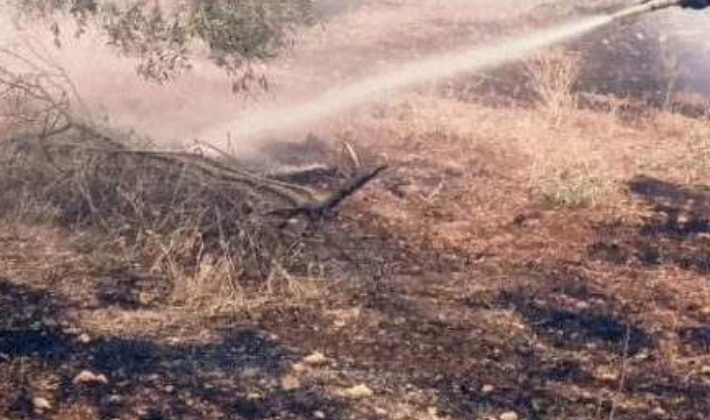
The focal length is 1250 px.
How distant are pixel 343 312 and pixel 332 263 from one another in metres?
0.68

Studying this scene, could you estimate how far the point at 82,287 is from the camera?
5.69 m

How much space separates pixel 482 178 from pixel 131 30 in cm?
266

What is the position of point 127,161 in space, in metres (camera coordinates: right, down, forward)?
(-1.17, -0.25, 6.66)

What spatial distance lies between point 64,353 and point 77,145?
1960 mm

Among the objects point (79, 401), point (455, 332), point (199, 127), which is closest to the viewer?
point (79, 401)

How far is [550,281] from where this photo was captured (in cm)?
634

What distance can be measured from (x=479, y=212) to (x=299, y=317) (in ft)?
7.91

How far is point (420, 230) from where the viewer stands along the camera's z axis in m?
7.20

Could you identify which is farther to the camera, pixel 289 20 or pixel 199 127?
pixel 199 127

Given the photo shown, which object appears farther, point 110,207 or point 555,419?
point 110,207

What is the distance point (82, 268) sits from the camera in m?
5.93

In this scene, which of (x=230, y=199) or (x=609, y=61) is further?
(x=609, y=61)

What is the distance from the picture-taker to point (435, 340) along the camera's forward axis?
17.8 ft

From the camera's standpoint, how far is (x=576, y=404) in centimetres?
483

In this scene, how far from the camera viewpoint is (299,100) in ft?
37.7

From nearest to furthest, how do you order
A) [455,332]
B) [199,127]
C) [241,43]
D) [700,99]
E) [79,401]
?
[79,401] < [455,332] < [241,43] < [199,127] < [700,99]

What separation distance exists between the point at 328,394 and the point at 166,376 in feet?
2.02

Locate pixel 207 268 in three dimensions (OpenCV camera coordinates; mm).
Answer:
(-655, 263, 5699)

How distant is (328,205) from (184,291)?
0.91 m

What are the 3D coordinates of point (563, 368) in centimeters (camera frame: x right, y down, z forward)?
(88, 67, 520)

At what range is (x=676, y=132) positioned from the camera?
1084 cm

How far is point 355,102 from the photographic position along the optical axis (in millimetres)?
11139
